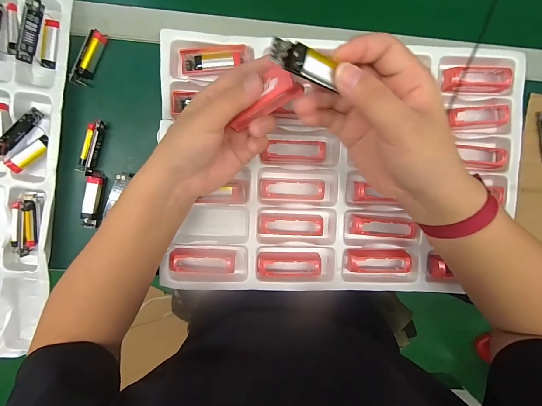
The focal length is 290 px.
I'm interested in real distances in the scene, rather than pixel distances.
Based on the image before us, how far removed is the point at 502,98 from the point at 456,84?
0.072 metres

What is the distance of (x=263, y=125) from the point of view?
265mm

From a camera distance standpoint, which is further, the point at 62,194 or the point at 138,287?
the point at 62,194

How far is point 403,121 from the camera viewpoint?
0.644ft

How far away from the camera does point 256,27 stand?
0.367 metres

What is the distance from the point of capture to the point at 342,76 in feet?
0.645

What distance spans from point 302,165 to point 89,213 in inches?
10.70

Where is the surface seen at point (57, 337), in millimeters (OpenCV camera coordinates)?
(-225, 142, 307)

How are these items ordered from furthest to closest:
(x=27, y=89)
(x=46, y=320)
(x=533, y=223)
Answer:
1. (x=533, y=223)
2. (x=27, y=89)
3. (x=46, y=320)

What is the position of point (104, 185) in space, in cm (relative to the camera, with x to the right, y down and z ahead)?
(-21.4, -2.2, 37.5)

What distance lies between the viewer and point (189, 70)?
358 millimetres

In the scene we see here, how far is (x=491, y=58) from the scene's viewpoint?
1.288 feet

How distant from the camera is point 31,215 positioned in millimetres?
353

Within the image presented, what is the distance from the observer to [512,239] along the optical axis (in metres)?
0.267

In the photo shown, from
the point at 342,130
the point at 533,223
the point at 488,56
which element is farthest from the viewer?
the point at 533,223

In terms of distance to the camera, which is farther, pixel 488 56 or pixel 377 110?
pixel 488 56

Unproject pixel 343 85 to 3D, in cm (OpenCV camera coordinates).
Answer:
(4.9, -8.1, 20.0)

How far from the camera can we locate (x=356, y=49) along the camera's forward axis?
0.666ft

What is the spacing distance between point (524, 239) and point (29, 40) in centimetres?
56.0

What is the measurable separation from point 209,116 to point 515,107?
0.394 meters

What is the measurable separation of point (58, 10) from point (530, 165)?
63.9cm

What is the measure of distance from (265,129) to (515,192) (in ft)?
1.123

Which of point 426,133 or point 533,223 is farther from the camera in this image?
point 533,223
